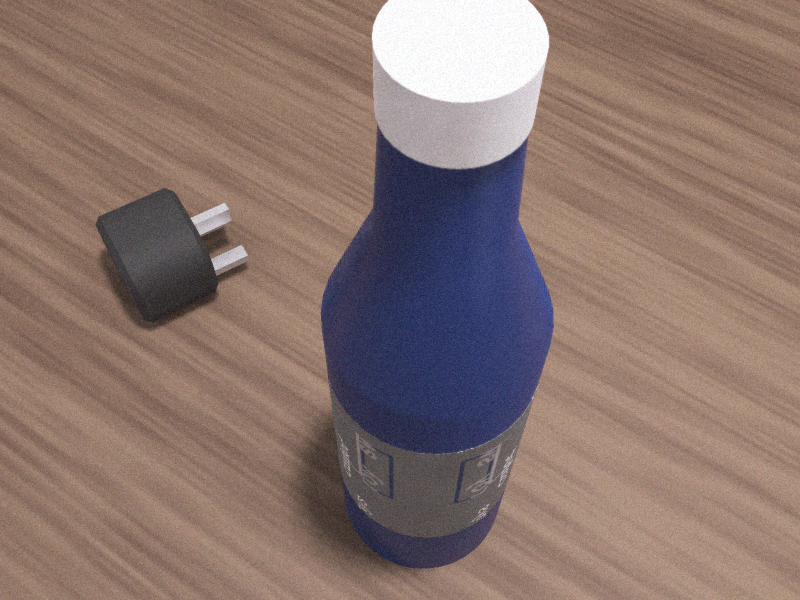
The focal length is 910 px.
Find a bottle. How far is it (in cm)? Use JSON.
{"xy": [440, 282], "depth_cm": 19.4}
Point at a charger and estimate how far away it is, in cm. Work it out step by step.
Position in the image: (166, 252)
Edge pixels: (151, 193), (200, 298)
Size in pixels = √((200 − 151)² + (298 − 193)²) = 116 px
Actual size ≈ 4.7 cm
Depth = focal length × actual size / size in pixels = 910 × 4.7 / 116 = 36.9 cm
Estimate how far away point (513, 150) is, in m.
0.16
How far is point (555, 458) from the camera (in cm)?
36.1
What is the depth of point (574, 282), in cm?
40.3
